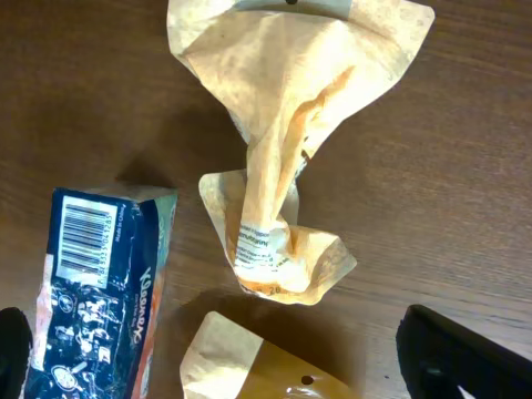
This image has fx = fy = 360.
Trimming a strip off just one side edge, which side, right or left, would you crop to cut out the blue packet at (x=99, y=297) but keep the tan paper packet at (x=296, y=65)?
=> left
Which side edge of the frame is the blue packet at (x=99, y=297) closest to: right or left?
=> left
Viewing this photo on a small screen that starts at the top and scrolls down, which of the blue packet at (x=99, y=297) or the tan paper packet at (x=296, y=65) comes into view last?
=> the blue packet
